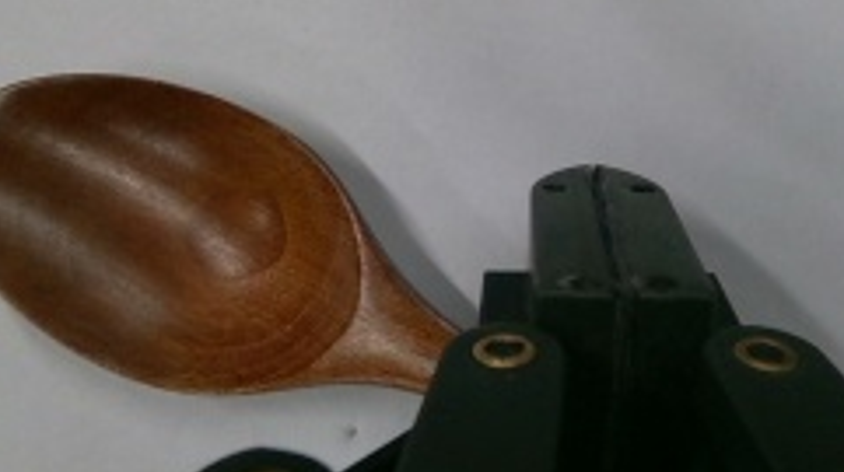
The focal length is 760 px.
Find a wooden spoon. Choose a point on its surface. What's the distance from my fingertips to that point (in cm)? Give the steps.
Where the fingertips would meet: pixel (574, 215), depth ~ 11.2 cm
Wooden spoon: pixel (159, 225), depth ~ 10.6 cm
Ahead = object depth - fingertip depth = 10.6 - 11.2 = -0.6 cm
Right of the fingertips ~ -5.8 cm
Down from the fingertips ~ 0.1 cm
Distance = sqrt(ahead**2 + right**2 + down**2) = sqrt((-0.6)**2 + (-5.8)**2 + 0.1**2) = 5.8 cm
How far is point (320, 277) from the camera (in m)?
0.106
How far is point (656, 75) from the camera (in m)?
0.122
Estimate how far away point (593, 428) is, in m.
0.074
